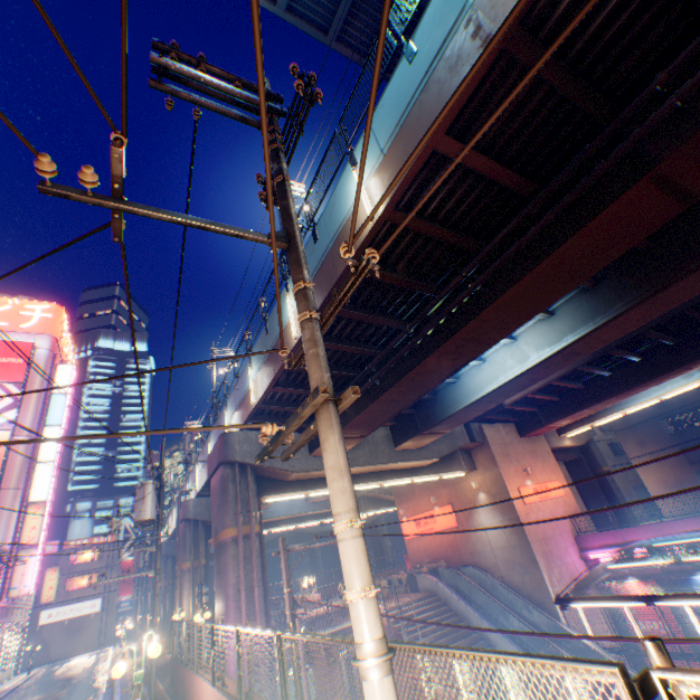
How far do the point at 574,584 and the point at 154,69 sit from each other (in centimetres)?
1641

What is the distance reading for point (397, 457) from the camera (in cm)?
2073

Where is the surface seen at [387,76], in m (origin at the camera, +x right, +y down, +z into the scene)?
(2.03, -14.83, 19.52)

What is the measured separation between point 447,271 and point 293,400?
9402mm

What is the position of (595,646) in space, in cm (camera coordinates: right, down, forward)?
(1225, 1484, 1791)

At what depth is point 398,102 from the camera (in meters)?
7.70

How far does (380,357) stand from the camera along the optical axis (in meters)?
13.0

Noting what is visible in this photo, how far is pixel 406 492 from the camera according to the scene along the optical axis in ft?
103

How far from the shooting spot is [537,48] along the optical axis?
19.1 feet

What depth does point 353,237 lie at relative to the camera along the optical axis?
9.73 feet

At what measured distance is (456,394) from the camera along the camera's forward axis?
17.3 meters

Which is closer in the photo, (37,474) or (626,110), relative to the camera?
(626,110)

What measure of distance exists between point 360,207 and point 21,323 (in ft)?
141

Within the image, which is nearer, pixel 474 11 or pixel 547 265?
pixel 474 11

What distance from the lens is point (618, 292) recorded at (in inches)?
461

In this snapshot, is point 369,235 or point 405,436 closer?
point 369,235

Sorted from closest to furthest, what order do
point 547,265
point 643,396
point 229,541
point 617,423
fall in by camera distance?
point 547,265, point 229,541, point 643,396, point 617,423

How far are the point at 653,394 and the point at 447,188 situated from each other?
2514cm

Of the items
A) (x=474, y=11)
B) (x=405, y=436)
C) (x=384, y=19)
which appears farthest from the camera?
(x=405, y=436)

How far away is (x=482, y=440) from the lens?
81.7ft

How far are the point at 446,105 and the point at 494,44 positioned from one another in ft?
1.12

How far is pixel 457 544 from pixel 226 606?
58.4 feet

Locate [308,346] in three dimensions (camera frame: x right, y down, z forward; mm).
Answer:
(-397, -33, 3379)
